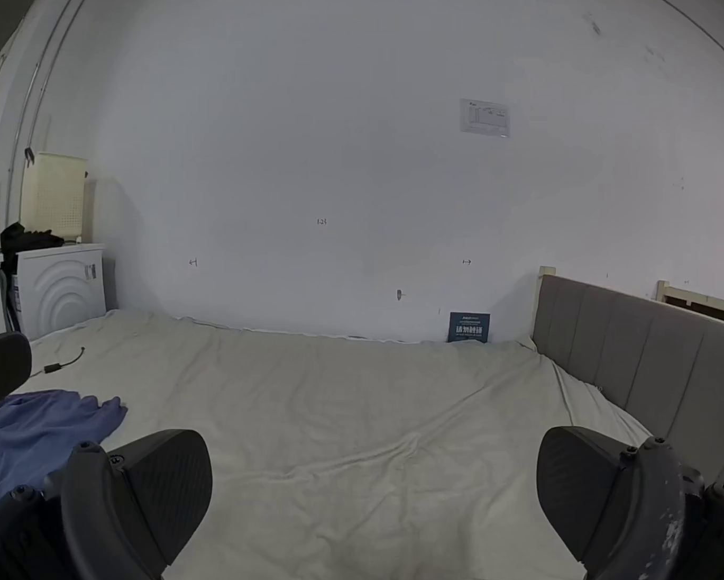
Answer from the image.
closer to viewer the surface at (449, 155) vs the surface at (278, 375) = The surface at (278, 375)
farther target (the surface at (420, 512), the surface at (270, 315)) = The surface at (270, 315)
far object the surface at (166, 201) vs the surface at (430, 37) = The surface at (166, 201)
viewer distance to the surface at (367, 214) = 1196 millimetres
